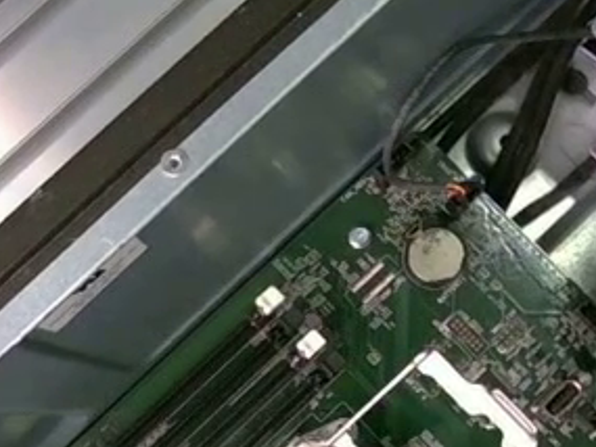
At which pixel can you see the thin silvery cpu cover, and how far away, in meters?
(494,416), 0.237 meters

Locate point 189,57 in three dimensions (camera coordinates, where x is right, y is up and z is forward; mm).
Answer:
(-20, 31, 160)

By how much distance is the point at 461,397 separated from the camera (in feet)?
0.796

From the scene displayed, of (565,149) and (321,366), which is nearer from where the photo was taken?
(321,366)

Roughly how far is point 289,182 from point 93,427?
0.395ft

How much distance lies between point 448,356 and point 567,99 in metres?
0.114

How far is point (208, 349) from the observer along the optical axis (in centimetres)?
29.3

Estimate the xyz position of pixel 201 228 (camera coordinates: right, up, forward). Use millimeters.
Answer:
(-24, -2, 213)

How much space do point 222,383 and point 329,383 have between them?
38mm

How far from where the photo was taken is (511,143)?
318mm

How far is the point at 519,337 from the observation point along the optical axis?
0.291 m

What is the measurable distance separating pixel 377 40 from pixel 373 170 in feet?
0.405

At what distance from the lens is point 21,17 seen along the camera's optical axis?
0.348m

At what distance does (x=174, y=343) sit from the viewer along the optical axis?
0.957ft

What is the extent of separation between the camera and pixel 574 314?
0.291m

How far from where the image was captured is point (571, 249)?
31.1 centimetres

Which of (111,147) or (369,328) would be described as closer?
(111,147)

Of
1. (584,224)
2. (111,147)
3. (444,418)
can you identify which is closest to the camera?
(111,147)
